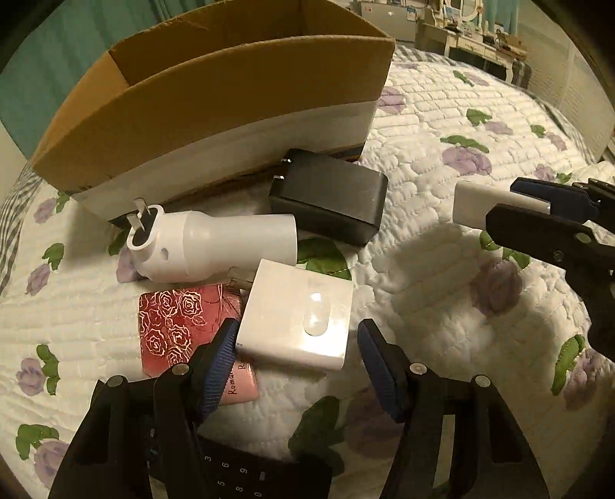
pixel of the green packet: not in this picture
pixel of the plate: plate not found
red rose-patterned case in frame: Y
